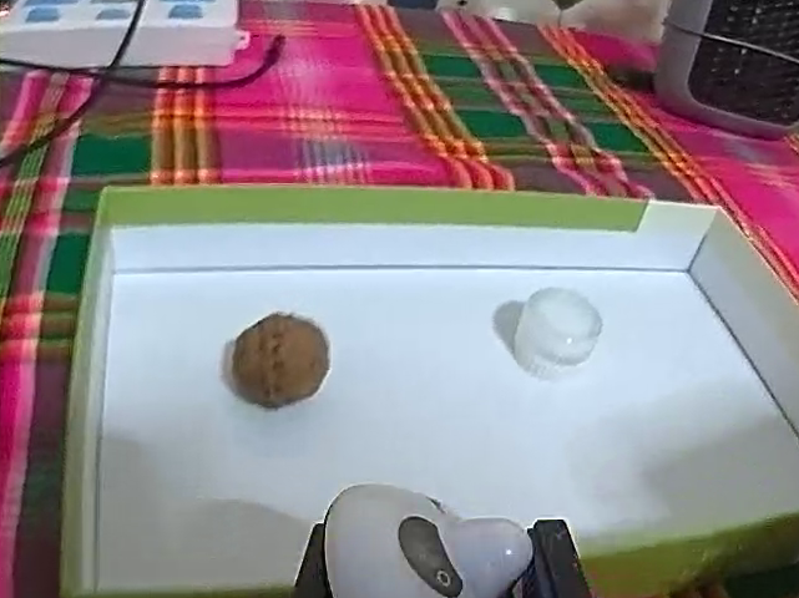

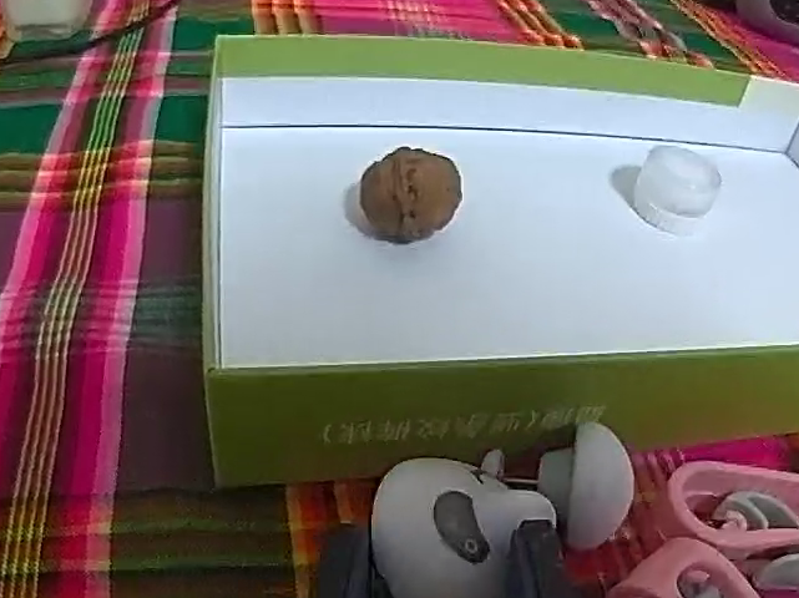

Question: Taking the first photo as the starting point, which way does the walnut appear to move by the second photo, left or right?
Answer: right

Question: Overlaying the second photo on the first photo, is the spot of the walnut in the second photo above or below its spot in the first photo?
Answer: above

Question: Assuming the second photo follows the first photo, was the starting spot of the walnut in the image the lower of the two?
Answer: yes

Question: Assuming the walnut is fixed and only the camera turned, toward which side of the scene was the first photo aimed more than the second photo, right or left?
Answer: right

